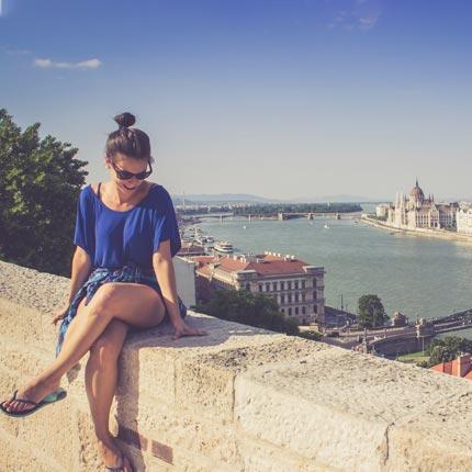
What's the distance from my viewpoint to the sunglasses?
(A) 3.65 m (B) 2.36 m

A

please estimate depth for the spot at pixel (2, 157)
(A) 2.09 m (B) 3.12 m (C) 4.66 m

C

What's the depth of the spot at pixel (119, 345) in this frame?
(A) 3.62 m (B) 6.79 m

A

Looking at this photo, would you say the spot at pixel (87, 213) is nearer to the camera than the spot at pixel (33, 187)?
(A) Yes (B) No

A

